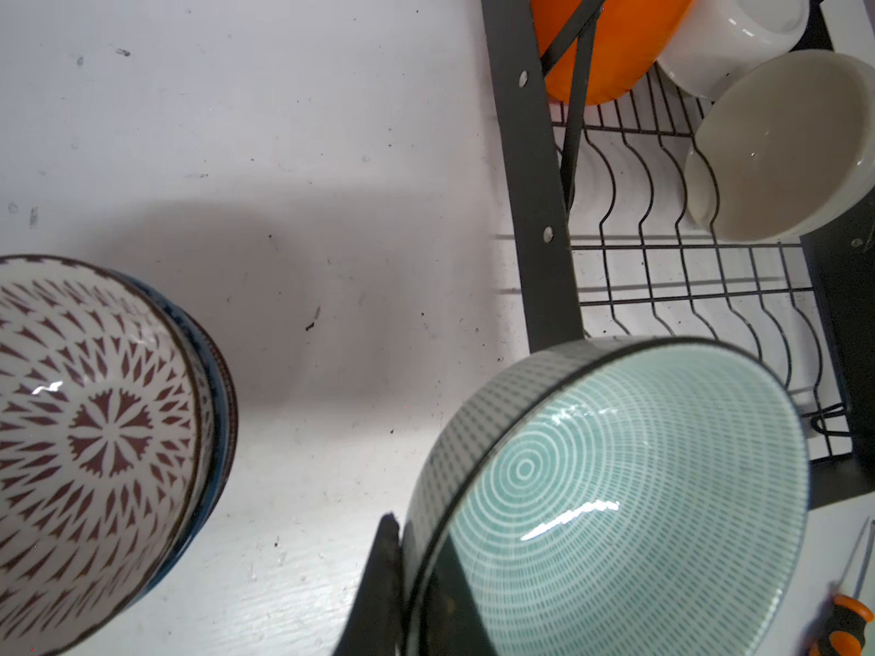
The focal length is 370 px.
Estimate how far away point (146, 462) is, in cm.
15.3
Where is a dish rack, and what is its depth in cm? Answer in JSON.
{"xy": [621, 267], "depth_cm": 28.4}
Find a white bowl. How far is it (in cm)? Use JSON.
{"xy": [796, 138], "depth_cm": 24.4}
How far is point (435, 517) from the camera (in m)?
0.067
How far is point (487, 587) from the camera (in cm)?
11.6
